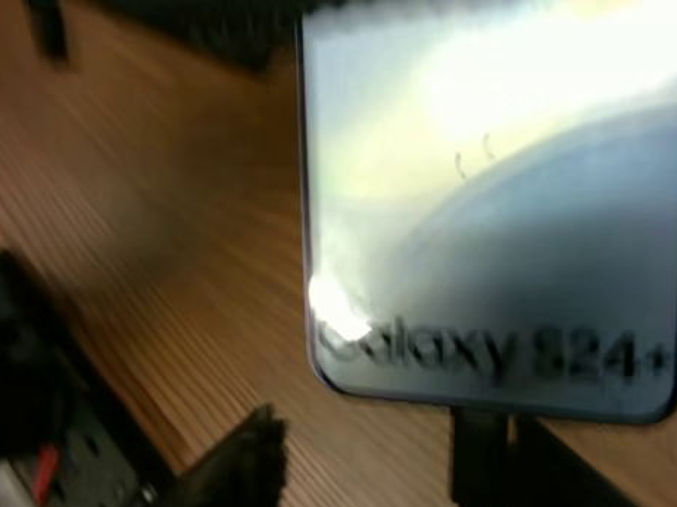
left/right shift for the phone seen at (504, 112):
1.8cm to the right
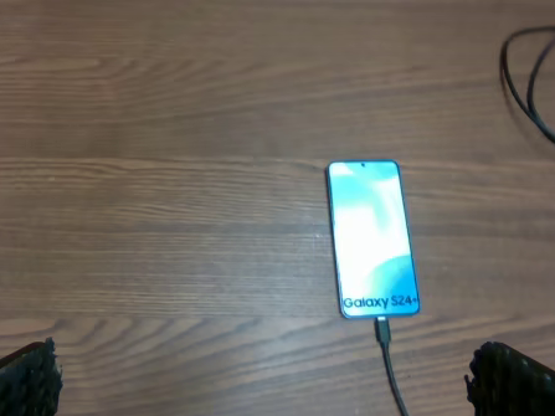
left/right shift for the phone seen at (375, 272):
11.6cm to the right
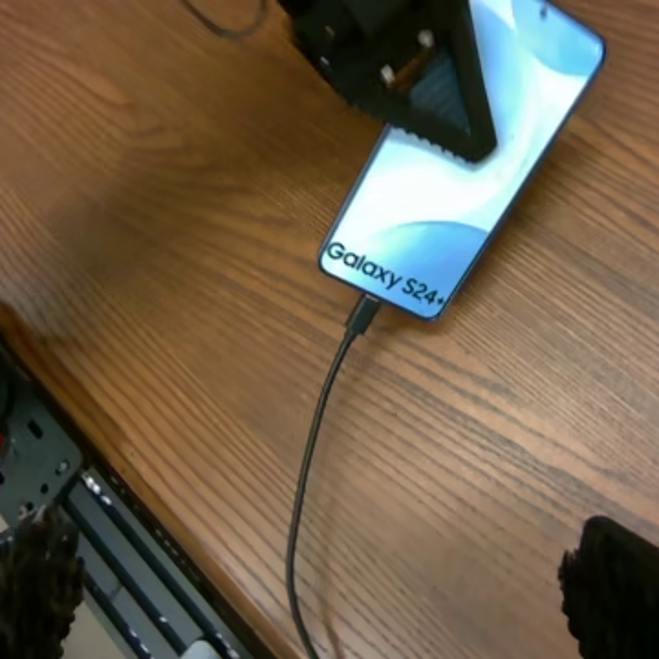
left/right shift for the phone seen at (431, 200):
4.6cm to the right
